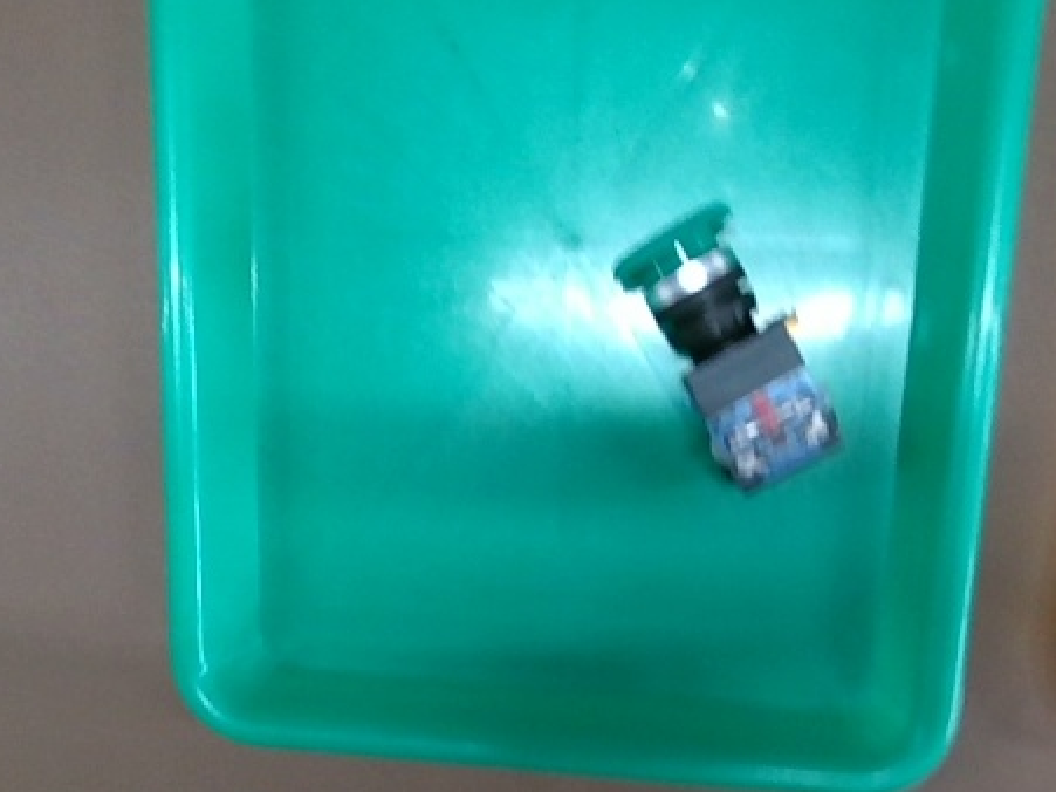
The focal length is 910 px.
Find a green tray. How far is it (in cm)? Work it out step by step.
Position in the image: (211, 429)
Edge pixels: (162, 377), (996, 377)
Apparent size = 996 − 162 = 834 px
Real size ≈ 25.0 cm
Distance from the camera = focal length × real size / apparent size = 910 × 25.0 / 834 = 27.3 cm
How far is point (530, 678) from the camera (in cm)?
30.9
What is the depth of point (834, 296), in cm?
27.8
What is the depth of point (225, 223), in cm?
28.7
